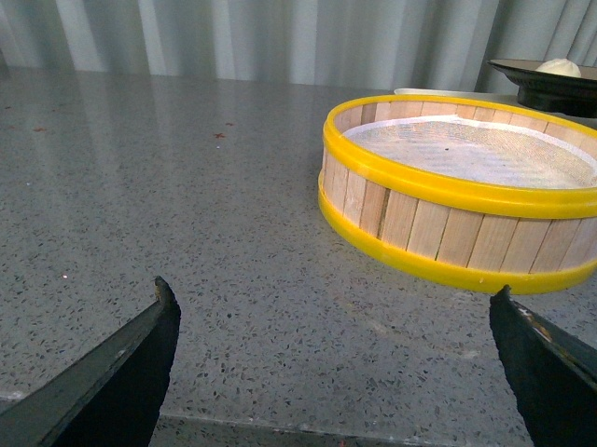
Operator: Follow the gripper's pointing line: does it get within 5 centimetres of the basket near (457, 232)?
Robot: No
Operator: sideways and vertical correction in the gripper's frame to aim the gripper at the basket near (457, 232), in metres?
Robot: Go 0.080 metres right and 0.036 metres down.
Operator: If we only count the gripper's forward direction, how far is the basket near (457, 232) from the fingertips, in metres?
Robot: 0.101 metres along the approach axis.
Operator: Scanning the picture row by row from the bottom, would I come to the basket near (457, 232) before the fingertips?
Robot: No.
